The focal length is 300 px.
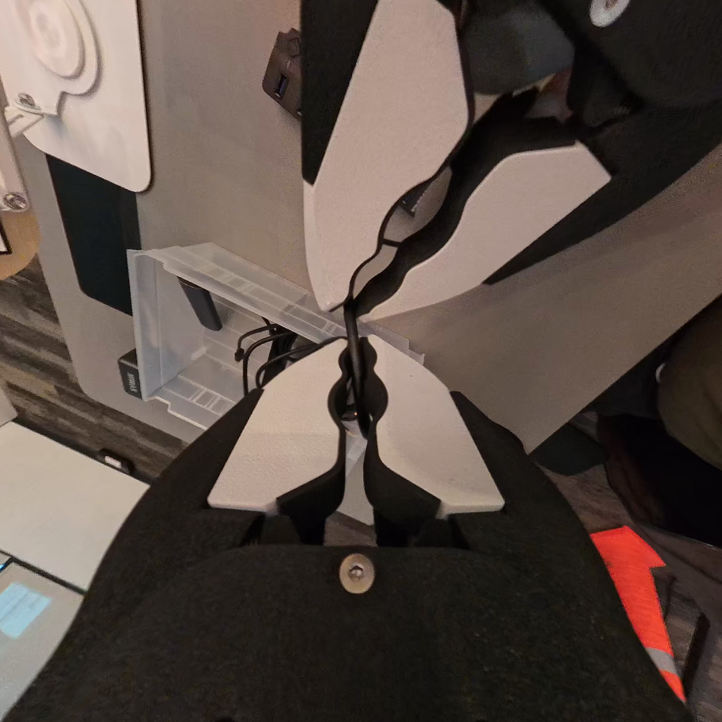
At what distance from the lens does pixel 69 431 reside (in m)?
2.484

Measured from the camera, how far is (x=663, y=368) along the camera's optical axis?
0.398 metres

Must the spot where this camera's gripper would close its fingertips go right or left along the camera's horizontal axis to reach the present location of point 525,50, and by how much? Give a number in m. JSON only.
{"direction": "right", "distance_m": 0.039}

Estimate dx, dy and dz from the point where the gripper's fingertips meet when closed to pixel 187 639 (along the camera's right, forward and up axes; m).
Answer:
(-0.023, -0.102, -0.047)

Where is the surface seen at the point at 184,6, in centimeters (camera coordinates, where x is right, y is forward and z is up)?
(-14.4, 24.8, 29.1)

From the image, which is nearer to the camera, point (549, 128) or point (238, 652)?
point (238, 652)

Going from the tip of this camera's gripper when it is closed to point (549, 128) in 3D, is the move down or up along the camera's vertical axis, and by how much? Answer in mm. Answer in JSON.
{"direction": "up", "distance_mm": 48}

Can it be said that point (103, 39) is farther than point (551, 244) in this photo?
Yes

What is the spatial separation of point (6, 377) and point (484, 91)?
11.313 feet

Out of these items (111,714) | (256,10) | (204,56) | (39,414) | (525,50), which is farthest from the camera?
(39,414)

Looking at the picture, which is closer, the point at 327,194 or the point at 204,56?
the point at 327,194

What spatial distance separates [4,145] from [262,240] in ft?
0.622

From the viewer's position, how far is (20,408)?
2.501 metres

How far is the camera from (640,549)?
1403 mm

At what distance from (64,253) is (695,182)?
2.301 feet

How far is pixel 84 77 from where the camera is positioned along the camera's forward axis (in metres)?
0.289

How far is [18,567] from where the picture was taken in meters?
1.986

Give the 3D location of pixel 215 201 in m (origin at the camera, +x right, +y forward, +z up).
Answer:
(-0.160, 0.332, 0.175)

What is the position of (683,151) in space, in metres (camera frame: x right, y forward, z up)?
(0.072, 0.068, 0.047)

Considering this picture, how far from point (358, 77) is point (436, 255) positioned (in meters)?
0.047

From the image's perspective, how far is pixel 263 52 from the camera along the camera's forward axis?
0.252 m

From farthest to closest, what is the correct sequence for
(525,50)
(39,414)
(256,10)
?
(39,414)
(256,10)
(525,50)

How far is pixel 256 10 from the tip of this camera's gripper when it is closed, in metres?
0.296

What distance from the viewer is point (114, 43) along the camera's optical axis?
0.272m

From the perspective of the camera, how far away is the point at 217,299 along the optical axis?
15.92 inches

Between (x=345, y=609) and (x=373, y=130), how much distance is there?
0.302 feet

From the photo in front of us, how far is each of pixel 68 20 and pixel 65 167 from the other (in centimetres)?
14.7
